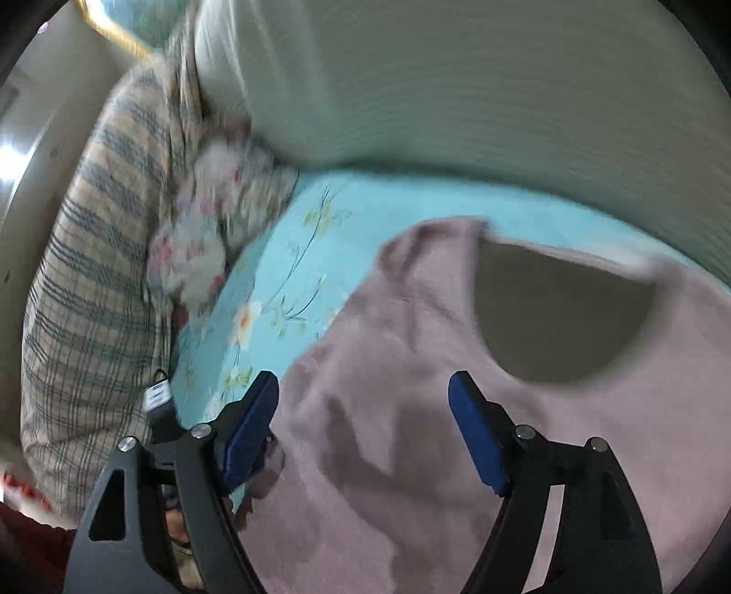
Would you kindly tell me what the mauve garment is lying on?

A turquoise floral sheet

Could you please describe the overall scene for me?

A mauve garment is spread out on a turquoise sheet with a flower pattern, with a large grey-green cushion-like item behind it. Plaid and floral fabrics lie to the left. Black gripper fingers with blue pads reach in from the bottom of the view.

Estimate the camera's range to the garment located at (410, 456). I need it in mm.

181 mm.

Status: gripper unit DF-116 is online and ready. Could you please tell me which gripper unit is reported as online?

Unit DF-116

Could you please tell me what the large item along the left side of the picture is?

It is a bunched-up plaid cloth with light and dark checks.

